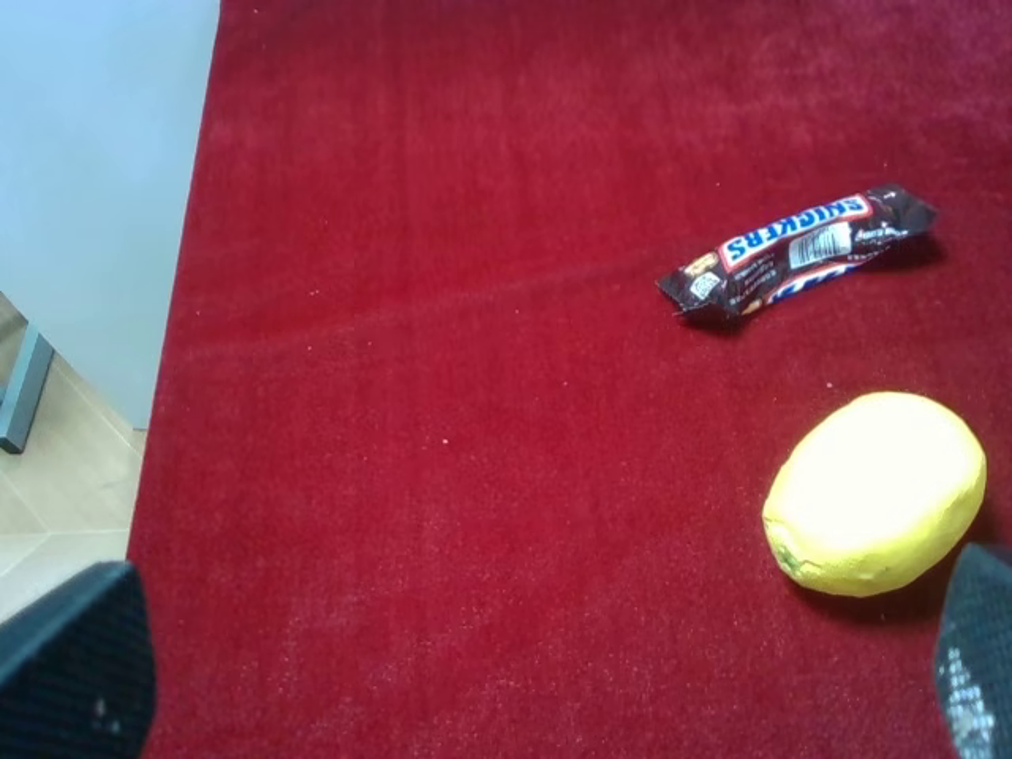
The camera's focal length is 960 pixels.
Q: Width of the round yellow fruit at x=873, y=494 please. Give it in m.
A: 0.080
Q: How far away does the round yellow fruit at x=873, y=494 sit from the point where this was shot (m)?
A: 0.315
